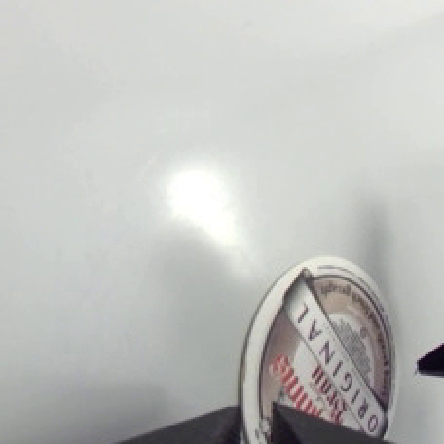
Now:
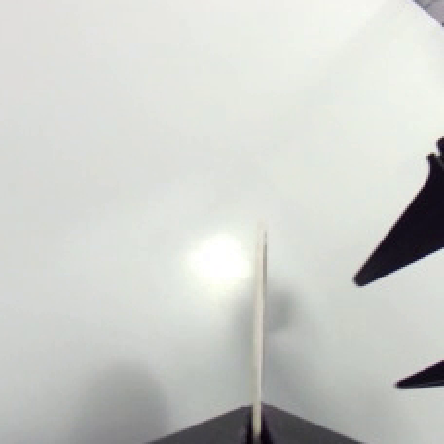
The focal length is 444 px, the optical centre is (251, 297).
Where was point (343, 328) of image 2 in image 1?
[424, 299]
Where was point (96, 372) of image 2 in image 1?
[171, 258]
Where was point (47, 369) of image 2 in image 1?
[100, 228]
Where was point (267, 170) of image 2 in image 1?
[390, 96]
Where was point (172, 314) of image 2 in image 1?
[281, 211]
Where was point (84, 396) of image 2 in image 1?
[146, 289]
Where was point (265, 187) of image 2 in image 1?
[386, 112]
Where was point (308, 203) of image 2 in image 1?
[417, 150]
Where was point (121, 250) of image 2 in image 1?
[240, 102]
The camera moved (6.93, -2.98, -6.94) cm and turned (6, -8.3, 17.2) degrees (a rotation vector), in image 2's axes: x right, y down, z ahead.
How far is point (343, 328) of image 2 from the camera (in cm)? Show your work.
In image 1: (424, 299)
Lens distortion: too large to triangulate
Estimated depth ≈ 29.2 cm
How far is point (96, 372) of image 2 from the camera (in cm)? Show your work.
In image 1: (171, 258)
Lens distortion: too large to triangulate
Estimated depth ≈ 20.2 cm
